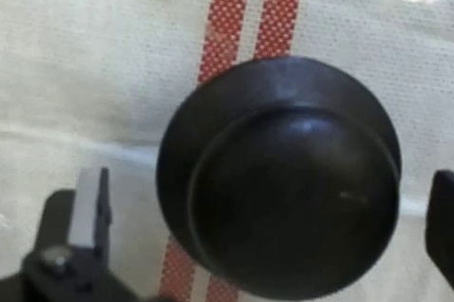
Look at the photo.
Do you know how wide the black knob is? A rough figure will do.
About 5 cm
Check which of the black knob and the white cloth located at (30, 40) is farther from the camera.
The white cloth
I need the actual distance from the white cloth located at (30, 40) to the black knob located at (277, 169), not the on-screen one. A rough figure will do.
About 8 cm
